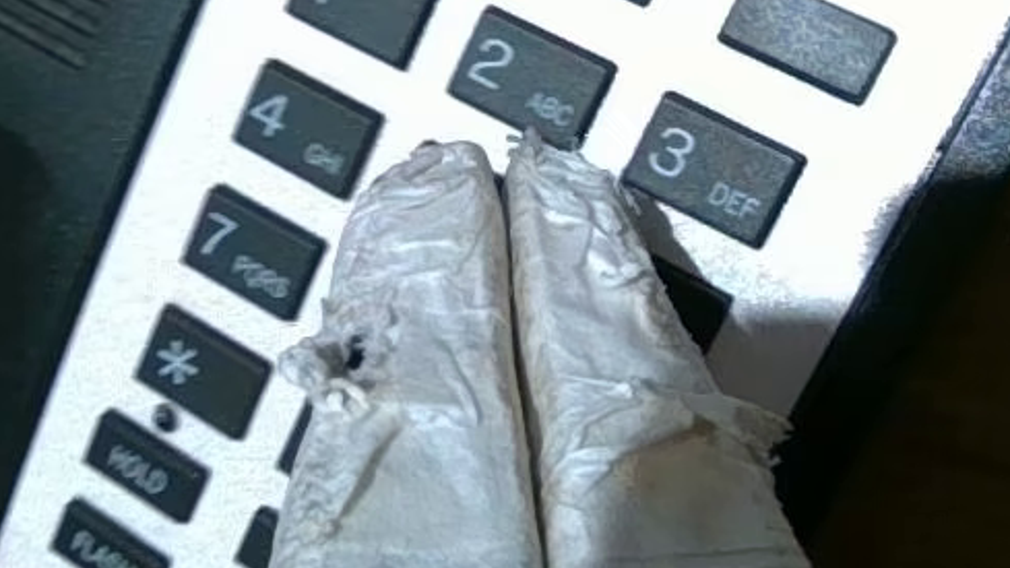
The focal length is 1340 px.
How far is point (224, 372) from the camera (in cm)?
14.7
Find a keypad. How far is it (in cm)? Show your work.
Position in the image: (527, 79)
Opposite edges: (466, 47), (593, 111)
Size in the image = √((593 - 466)² + (111 - 47)²) = 142 px
Actual size ≈ 1.4 cm
Distance = focal length × actual size / size in the image = 1340 × 1.4 / 142 = 13.2 cm
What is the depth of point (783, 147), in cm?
12.5
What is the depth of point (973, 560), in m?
0.151
